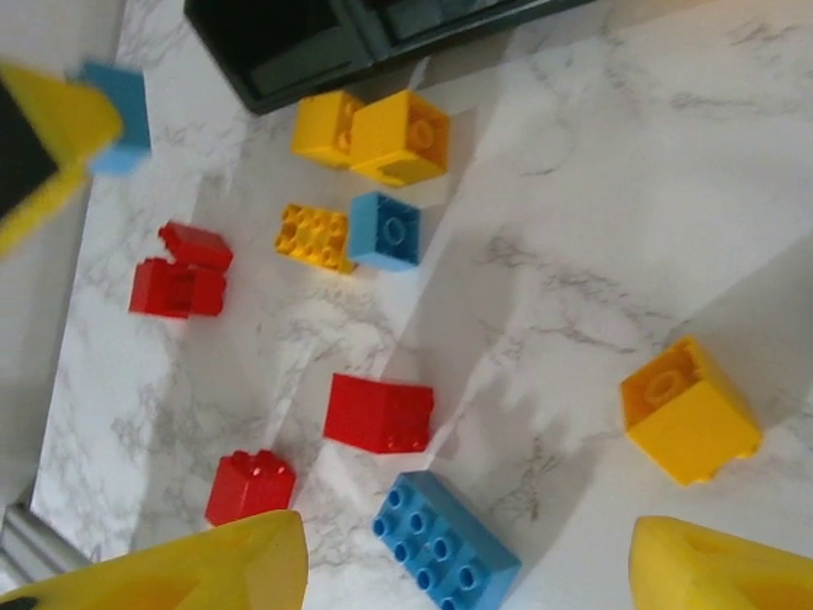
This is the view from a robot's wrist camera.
Putting the yellow lego at <690, 420> into the spot the blue lego at <454, 558> currently occupies means moving it which way in the image, left or right?
Answer:
Left.
After img = np.fliplr(img), which side of the red lego at <373, 415> is the yellow lego at <690, 420> on, left or right?
Answer:
Left.
Nudging the red lego at <373, 415> sideways with fingers on its left side in the camera's view: toward the gripper or away from the gripper?
Answer:
Toward the gripper.
With y measured upward from the image's bottom edge, is the y of the red lego at <373, 415> less than the y of the blue lego at <454, 558>?
Answer:
No.
